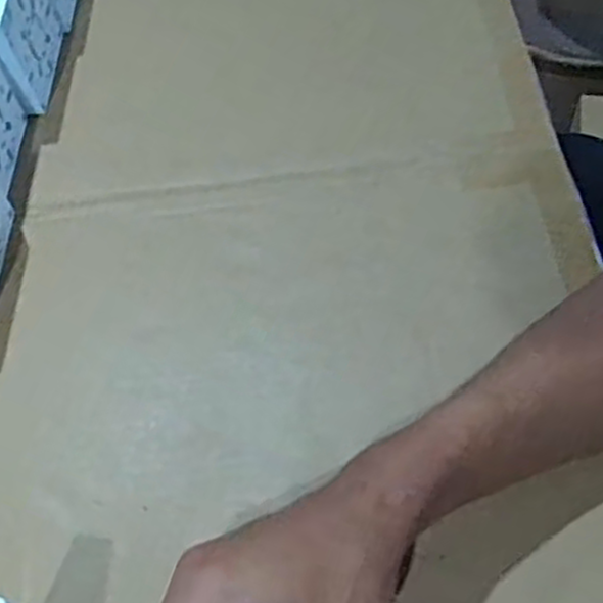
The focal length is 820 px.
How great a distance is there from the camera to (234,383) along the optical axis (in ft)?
1.535

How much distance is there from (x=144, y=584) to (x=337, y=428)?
12.5 centimetres

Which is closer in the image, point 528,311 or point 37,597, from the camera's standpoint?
point 37,597

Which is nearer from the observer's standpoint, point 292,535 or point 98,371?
point 292,535

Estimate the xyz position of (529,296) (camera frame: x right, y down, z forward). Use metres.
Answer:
(0.133, -0.003, 0.482)

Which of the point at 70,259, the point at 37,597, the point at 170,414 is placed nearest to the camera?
the point at 37,597

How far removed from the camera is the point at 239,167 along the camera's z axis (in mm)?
546

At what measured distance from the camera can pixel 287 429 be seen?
0.455 m

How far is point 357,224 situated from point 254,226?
0.065 m

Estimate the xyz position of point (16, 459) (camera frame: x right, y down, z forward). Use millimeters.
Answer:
(-153, 84, 444)

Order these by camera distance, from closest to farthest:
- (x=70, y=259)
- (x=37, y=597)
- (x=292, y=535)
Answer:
(x=292, y=535), (x=37, y=597), (x=70, y=259)

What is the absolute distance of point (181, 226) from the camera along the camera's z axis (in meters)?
0.525

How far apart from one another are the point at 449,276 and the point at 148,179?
0.213 metres

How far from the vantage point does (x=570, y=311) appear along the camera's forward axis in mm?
410

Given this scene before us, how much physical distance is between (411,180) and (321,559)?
27.2cm

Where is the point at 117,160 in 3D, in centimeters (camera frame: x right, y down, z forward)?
(-12.9, -9.8, 55.9)

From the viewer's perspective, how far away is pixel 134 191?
54.5 cm

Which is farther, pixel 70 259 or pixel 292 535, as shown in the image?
pixel 70 259

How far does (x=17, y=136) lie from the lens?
0.561 meters

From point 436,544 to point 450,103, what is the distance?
0.954 feet

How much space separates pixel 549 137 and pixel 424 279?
0.443ft

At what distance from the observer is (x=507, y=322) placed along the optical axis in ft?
1.564

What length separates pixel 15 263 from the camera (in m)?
0.519
